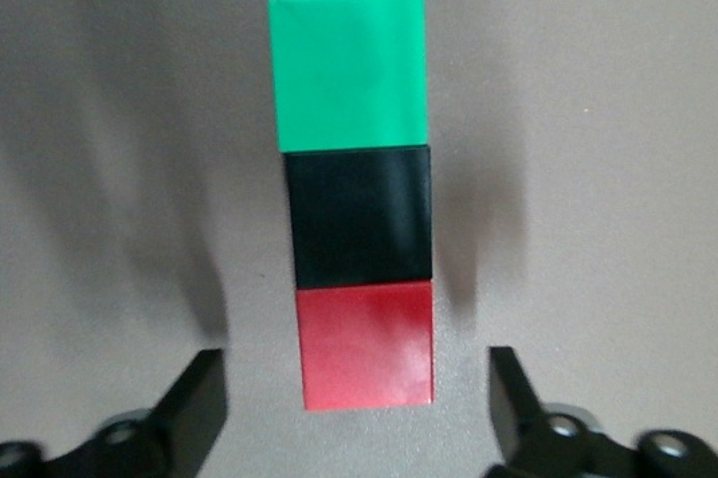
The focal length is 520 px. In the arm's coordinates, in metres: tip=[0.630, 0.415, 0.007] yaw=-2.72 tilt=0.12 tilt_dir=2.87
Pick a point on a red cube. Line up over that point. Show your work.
Red cube: pixel (365, 344)
Spot straight below the gripper: (355, 349)
Error right in the picture ≈ 0.002 m
Error up in the picture ≈ 0.024 m
Picture right, in the arm's axes = (cos(yaw), sin(yaw)) = (cos(-2.72), sin(-2.72)) = (-0.912, -0.409)
Picture up, in the arm's axes = (-sin(yaw), cos(yaw)) = (0.409, -0.912)
Move = error right × picture right + error up × picture up = 0.002 × (-0.912, -0.409) + 0.024 × (0.409, -0.912) = (0.008, -0.023) m
Goal = tip + move = (0.630, 0.415) + (0.008, -0.023) = (0.638, 0.392) m
Length of the move = √(0.008² + (-0.023)²) = 0.024 m
Lined up before moving (within 0.02 m)? 0.024 ≥ 0.02, so no
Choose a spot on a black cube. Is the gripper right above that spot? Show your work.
Black cube: pixel (361, 216)
Spot straight below the gripper: (355, 349)
Error right in the picture ≈ 0.002 m
Error up in the picture ≈ 0.057 m
Picture right, in the arm's axes = (cos(yaw), sin(yaw)) = (cos(-2.72), sin(-2.72)) = (-0.912, -0.409)
Picture up, in the arm's axes = (-sin(yaw), cos(yaw)) = (0.409, -0.912)
Move = error right × picture right + error up × picture up = 0.002 × (-0.912, -0.409) + 0.057 × (0.409, -0.912) = (0.021, -0.053) m
Goal = tip + move = (0.630, 0.415) + (0.021, -0.053) = (0.651, 0.362) m
Length of the move = √(0.021² + (-0.053)²) = 0.057 m
Lined up (within 0.02 m)? 0.057 ≥ 0.02, so no
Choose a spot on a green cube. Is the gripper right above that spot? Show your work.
Green cube: pixel (348, 73)
Spot straight below the gripper: (355, 349)
Error right in the picture ≈ 0.000 m
Error up in the picture ≈ 0.090 m
Picture right, in the arm's axes = (cos(yaw), sin(yaw)) = (cos(-2.72), sin(-2.72)) = (-0.912, -0.409)
Picture up, in the arm's axes = (-sin(yaw), cos(yaw)) = (0.409, -0.912)
Move = error right × picture right + error up × picture up = 0.000 × (-0.912, -0.409) + 0.090 × (0.409, -0.912) = (0.037, -0.082) m
Goal = tip + move = (0.630, 0.415) + (0.037, -0.082) = (0.667, 0.333) m
Length of the move = √(0.037² + (-0.082)²) = 0.090 m
Lined up (within 0.02 m)? 0.090 ≥ 0.02, so no
